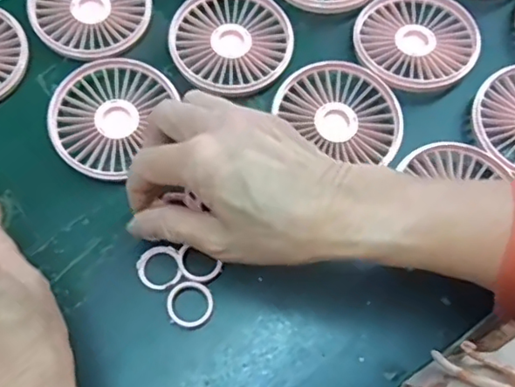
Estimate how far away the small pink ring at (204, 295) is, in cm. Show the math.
Edges: (190, 281), (190, 329)
Physical span ≈ 2.9 cm
Apparent span = 329 − 281 = 48 px
Focal length ≈ 580 px
Depth = focal length × physical span ÷ apparent span = 580 × 2.9 ÷ 48 = 35.0 cm
